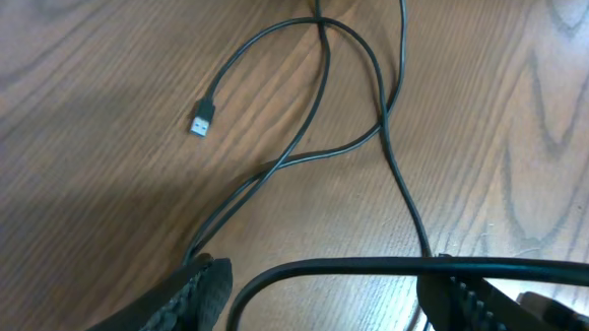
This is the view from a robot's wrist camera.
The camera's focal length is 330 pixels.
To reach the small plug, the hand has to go left.
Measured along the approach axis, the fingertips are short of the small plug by 186 mm.
